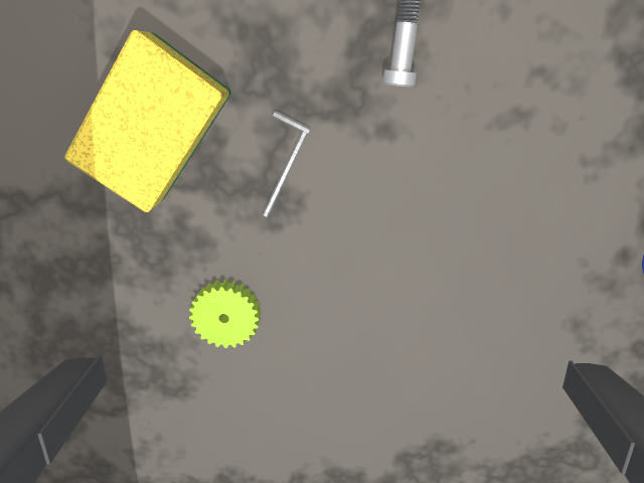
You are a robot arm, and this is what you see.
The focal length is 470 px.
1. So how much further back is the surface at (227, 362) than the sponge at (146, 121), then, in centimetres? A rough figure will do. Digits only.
9
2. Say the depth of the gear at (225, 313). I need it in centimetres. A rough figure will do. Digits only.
33
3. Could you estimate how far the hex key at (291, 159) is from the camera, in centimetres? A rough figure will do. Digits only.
30
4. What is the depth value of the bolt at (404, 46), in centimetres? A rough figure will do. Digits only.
26
